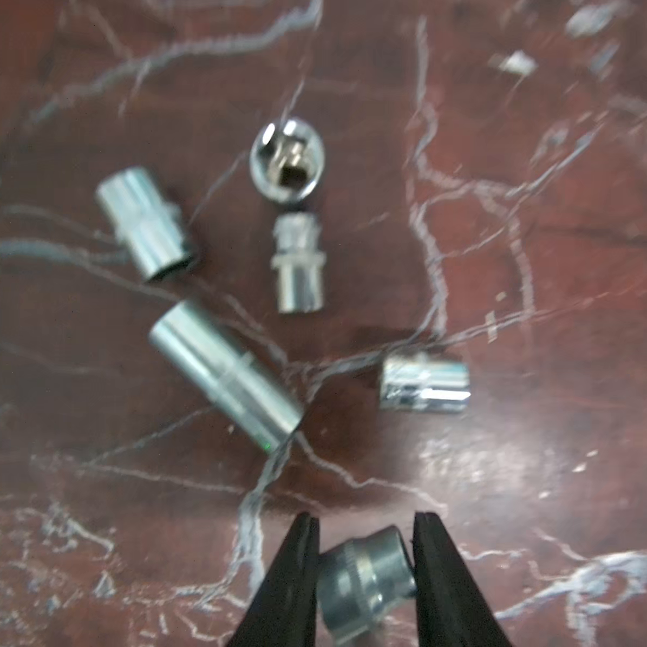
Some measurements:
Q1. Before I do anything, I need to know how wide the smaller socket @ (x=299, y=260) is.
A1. 1.5 cm

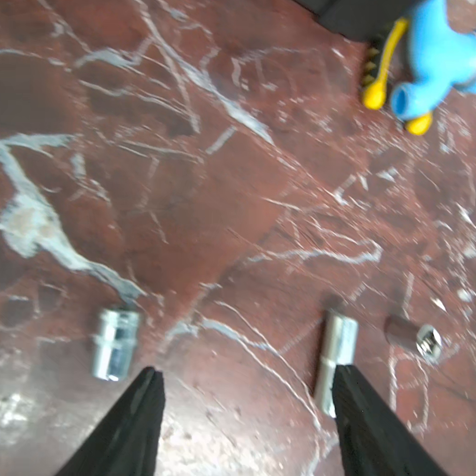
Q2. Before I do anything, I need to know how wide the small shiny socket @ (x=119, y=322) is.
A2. 1.6 cm

